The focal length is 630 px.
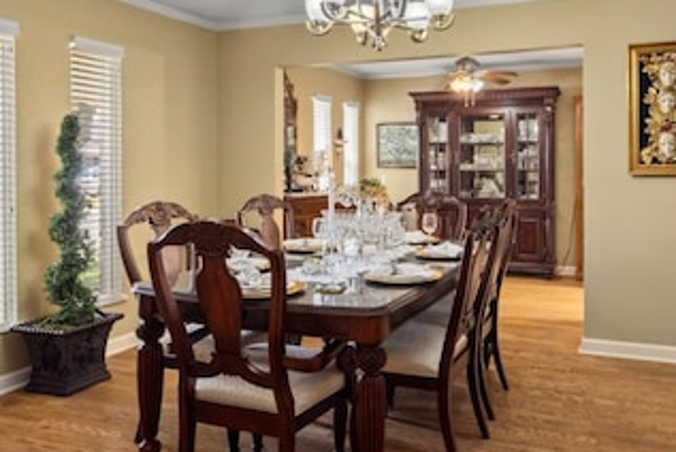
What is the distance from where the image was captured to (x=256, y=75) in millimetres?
5202

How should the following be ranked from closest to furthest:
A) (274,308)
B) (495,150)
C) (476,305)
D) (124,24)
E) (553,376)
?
(274,308) < (476,305) < (553,376) < (124,24) < (495,150)

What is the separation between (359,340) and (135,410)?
1850 mm

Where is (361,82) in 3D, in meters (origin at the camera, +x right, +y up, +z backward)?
(0.34, 1.89, -8.03)

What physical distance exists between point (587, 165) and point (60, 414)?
3434 mm

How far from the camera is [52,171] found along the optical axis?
13.5 feet

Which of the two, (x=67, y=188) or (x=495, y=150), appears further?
(x=495, y=150)

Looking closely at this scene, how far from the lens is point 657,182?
12.6 ft

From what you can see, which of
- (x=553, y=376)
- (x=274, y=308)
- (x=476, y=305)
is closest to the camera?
(x=274, y=308)

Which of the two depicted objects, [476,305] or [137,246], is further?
[137,246]

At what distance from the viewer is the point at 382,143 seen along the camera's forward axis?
26.6ft

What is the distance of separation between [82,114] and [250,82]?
1384mm

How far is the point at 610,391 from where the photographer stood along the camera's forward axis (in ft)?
11.3

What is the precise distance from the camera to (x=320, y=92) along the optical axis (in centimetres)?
724

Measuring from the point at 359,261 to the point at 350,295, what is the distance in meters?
0.69

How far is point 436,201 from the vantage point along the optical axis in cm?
411

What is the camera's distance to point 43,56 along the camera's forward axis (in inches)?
158

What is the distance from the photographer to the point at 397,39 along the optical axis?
4565 millimetres

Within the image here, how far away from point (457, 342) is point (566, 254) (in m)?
4.69

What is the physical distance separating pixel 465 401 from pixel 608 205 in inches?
65.3

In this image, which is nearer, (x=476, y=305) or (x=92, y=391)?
(x=476, y=305)

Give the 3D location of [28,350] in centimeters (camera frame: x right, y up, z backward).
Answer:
(-176, -70, -402)

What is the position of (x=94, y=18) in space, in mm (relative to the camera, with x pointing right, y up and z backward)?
(-1591, 1405, -4327)
